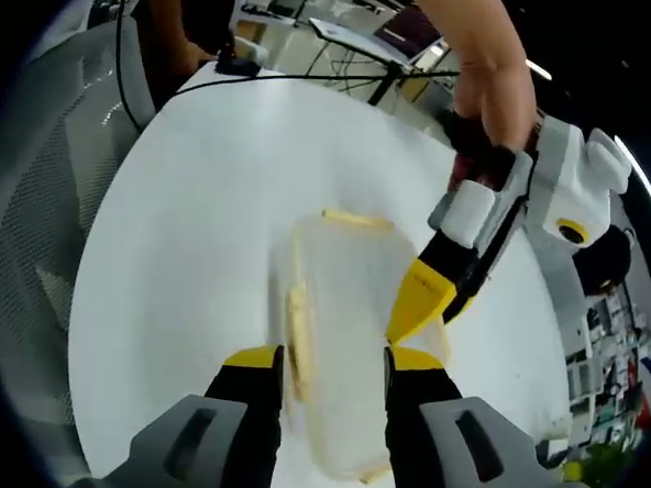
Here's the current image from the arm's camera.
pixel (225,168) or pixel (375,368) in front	pixel (375,368)
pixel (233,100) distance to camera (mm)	313
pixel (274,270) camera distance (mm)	203
